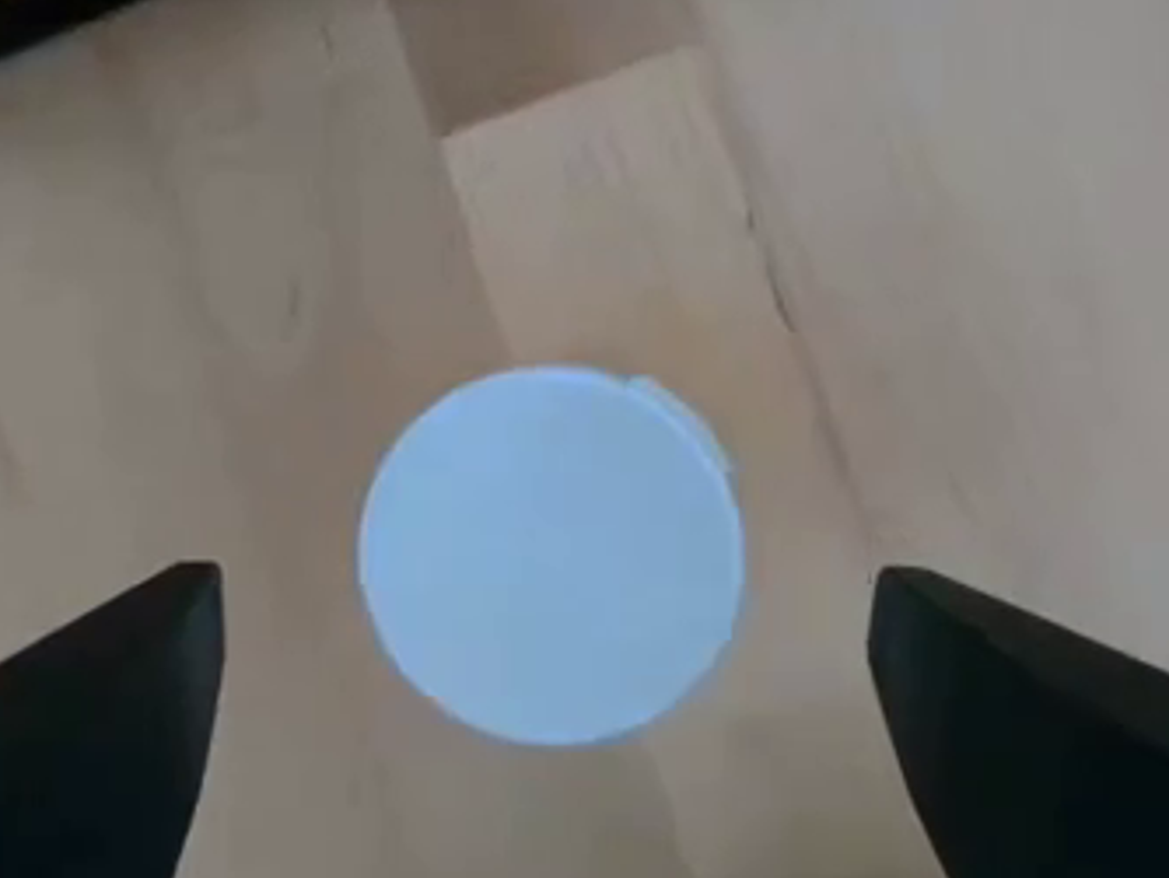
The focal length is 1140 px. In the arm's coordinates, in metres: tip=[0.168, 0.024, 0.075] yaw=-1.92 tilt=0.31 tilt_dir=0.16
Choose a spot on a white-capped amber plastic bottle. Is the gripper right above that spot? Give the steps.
White-capped amber plastic bottle: pixel (554, 557)
Going straight down, the gripper lands at: (576, 566)
Gap right in the image ≈ -0.003 m
Gap up in the image ≈ 0.001 m
Image right, in the arm's axes = (cos(yaw), sin(yaw)) = (cos(-1.92), sin(-1.92)) = (-0.342, -0.940)
Image up, in the arm's axes = (-sin(yaw), cos(yaw)) = (0.940, -0.342)
Move = gap right * image right + gap up * image up = -0.003 * (-0.342, -0.940) + 0.001 * (0.940, -0.342) = (0.002, 0.002) m
Target = tip + move = (0.168, 0.024) + (0.002, 0.002) = (0.170, 0.026) m
Distance to move = sqrt(0.002^2 + 0.002^2) = 0.003 m
Lined up (within 0.02 m)? 0.003 < 0.02, so yes
